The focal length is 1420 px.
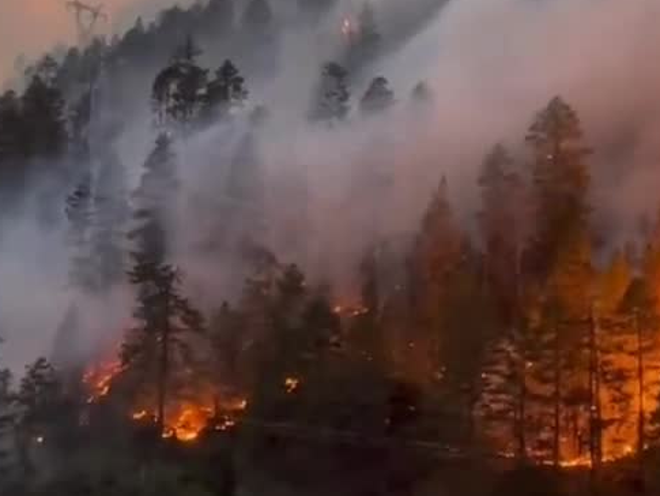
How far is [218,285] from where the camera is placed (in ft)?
258

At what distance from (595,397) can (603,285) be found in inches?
334

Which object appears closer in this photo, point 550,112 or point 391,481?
point 391,481

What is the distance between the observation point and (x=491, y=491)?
48.2 metres

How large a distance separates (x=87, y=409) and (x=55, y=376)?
5399 mm

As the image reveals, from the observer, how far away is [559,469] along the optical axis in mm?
48544

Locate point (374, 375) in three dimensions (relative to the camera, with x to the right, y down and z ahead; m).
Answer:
(1.72, 4.94, 55.39)

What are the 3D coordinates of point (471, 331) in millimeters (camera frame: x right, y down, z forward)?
(5710, 3396, 58138)

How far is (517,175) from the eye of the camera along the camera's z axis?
7435 centimetres

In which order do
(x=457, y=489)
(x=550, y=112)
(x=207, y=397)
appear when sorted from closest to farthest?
(x=457, y=489) < (x=207, y=397) < (x=550, y=112)

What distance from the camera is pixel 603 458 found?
164 ft

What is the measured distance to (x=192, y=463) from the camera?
5687 cm

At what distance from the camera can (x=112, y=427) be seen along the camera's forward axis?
6352cm

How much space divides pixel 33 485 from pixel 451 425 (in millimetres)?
18473

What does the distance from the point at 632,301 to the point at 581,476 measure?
8.46 m

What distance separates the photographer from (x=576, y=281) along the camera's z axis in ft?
186

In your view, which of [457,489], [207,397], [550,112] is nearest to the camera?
[457,489]

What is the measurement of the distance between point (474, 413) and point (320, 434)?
586 cm

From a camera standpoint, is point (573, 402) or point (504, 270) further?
point (504, 270)

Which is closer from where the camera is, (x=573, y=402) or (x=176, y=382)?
(x=573, y=402)

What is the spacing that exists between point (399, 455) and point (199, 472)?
8384mm

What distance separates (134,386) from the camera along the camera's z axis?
213 feet

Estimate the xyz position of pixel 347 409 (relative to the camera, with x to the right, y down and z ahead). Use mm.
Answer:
(652, 6102, 53954)
